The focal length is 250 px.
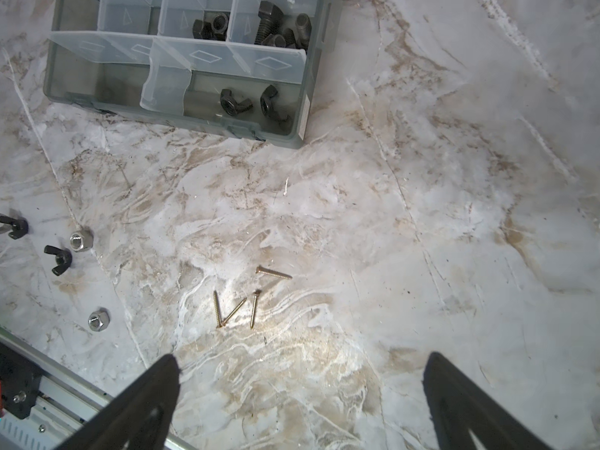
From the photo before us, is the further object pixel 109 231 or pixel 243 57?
pixel 109 231

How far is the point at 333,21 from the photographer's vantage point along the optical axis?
256mm

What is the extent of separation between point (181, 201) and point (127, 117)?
115mm

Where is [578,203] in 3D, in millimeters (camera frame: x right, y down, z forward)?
(236, -18, 211)

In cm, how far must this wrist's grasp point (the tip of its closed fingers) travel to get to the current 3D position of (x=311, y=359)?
19.2

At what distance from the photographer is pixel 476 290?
0.230 m

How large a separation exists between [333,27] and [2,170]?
0.493 metres

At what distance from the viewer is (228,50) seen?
9.02 inches

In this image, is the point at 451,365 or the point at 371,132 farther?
the point at 371,132

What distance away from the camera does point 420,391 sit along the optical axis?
243 mm

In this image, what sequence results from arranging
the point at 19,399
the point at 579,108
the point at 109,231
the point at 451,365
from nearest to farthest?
the point at 451,365, the point at 579,108, the point at 109,231, the point at 19,399

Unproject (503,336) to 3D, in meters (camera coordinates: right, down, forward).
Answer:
(0.183, 0.094, 0.226)

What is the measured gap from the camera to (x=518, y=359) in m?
0.224

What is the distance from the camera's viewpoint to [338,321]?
0.854ft

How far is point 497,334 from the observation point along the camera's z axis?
227mm

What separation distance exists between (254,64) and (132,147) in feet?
0.613

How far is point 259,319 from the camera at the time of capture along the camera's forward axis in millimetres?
281

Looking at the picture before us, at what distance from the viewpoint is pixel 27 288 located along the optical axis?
0.363 meters

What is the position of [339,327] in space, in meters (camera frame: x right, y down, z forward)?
(0.040, 0.098, 0.260)

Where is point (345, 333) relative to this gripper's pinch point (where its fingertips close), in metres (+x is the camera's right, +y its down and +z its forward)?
(0.046, 0.054, 0.164)

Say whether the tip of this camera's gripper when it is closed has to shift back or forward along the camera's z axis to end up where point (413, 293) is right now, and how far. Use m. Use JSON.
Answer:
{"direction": "forward", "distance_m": 0.148}

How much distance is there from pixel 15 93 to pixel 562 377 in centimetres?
71.0

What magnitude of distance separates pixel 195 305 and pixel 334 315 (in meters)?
0.163

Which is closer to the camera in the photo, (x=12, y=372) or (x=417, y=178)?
(x=417, y=178)

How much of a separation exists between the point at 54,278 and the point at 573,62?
0.616 m

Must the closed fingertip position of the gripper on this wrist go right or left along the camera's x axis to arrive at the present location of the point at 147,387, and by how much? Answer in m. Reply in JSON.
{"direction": "left", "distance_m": 0.046}

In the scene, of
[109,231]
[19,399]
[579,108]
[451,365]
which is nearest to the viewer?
[451,365]
